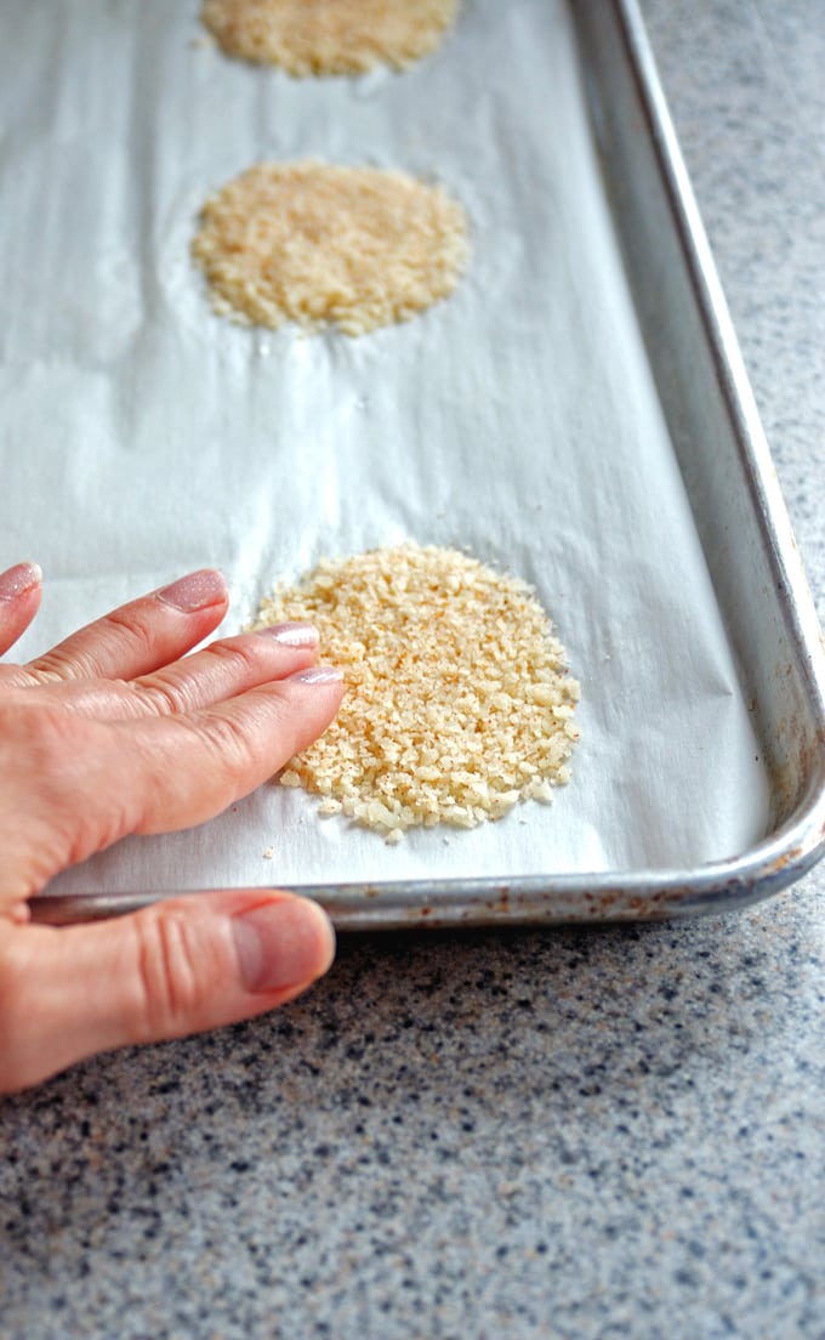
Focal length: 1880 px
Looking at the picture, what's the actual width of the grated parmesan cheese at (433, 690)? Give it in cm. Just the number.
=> 5.6
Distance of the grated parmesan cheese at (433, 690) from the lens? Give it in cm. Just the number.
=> 33.5
